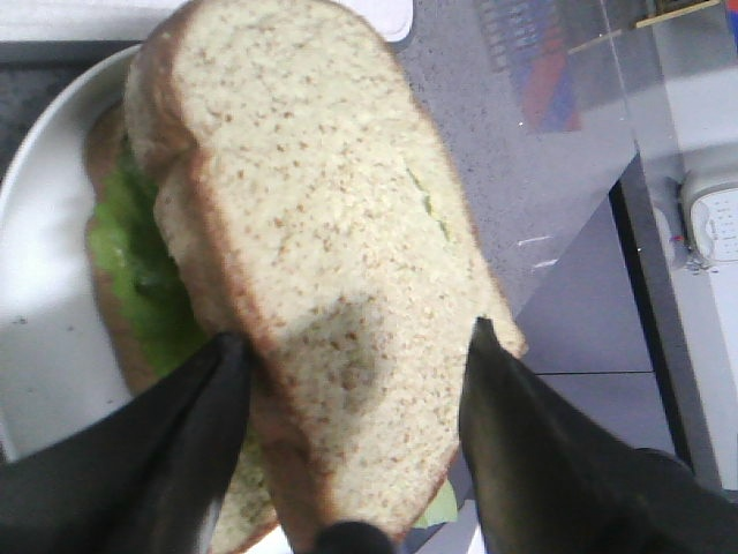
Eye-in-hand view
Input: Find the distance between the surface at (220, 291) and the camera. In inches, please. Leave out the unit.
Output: 5.0
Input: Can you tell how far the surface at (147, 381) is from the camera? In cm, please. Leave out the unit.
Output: 15.3
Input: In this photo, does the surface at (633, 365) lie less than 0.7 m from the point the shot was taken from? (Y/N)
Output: N
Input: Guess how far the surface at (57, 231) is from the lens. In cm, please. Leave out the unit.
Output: 14.9
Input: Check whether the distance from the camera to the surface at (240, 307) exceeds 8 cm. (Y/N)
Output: Y
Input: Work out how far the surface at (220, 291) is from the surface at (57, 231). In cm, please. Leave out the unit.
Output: 5.5
